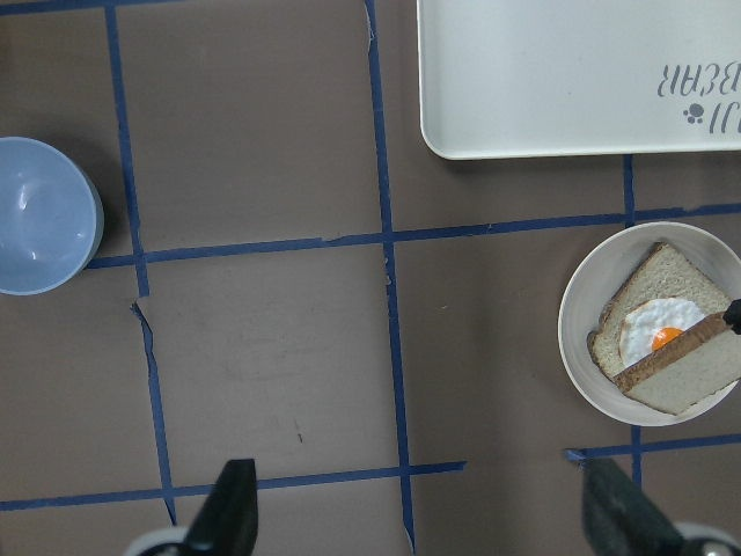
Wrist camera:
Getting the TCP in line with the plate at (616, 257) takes 0.221 metres to the right and 0.038 metres up.
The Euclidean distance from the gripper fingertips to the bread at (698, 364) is 0.429 metres.
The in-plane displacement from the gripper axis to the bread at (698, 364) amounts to 0.278 metres to the right and 0.055 metres down.
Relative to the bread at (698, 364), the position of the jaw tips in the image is lower.
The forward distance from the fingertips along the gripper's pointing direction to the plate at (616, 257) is 0.371 metres.
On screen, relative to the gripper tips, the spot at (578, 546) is lower.
